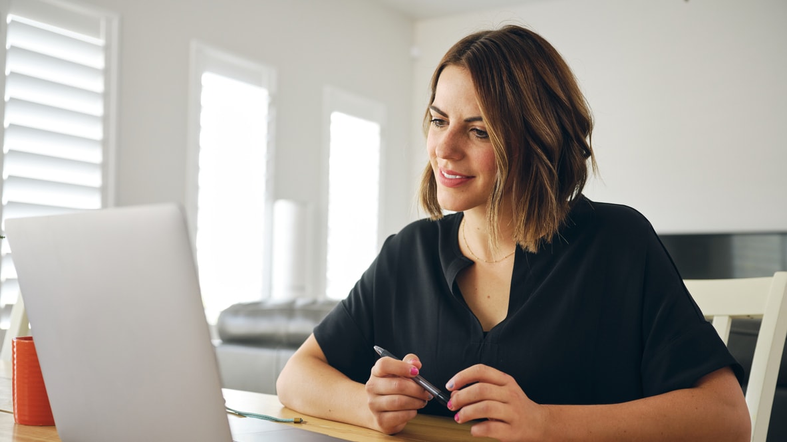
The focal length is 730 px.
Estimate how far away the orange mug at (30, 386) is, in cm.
95.3
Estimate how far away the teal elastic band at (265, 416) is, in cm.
103.4
